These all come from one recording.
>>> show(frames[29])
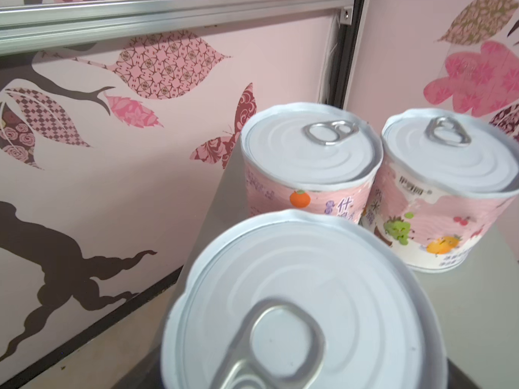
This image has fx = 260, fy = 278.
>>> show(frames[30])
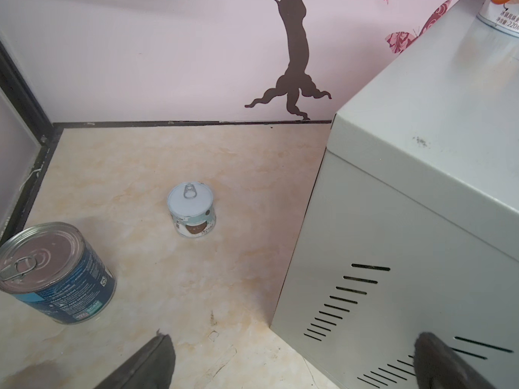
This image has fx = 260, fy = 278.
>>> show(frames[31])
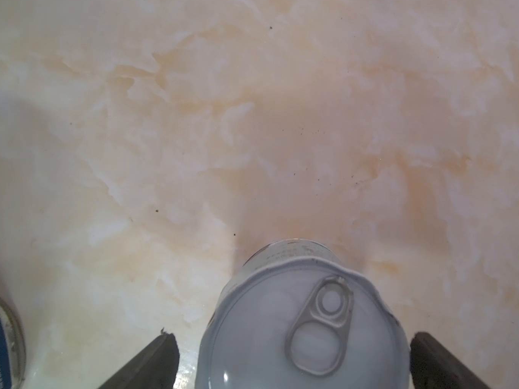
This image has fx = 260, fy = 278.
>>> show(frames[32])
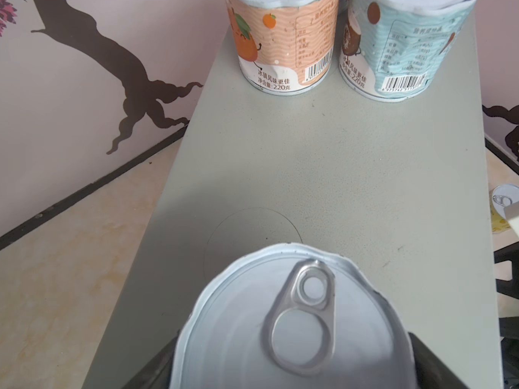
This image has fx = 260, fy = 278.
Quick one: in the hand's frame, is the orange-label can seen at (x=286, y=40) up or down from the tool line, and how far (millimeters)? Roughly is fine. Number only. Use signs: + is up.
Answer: 102
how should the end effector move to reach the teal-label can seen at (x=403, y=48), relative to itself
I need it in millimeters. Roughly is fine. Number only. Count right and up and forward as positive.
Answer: 71, 98, 117
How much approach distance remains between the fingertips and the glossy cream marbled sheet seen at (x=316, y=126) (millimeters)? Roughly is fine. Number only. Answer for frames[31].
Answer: 90
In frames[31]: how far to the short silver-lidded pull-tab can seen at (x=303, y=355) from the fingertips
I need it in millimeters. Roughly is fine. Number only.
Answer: 8
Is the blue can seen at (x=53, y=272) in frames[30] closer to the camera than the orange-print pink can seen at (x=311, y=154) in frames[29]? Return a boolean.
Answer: false
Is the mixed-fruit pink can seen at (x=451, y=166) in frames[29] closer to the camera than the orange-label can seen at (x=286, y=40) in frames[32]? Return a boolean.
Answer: true
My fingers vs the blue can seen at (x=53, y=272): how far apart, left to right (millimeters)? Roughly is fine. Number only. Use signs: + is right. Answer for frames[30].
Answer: -267
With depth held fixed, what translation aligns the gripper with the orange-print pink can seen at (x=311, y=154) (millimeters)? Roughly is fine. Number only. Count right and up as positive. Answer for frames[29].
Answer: 12, 52
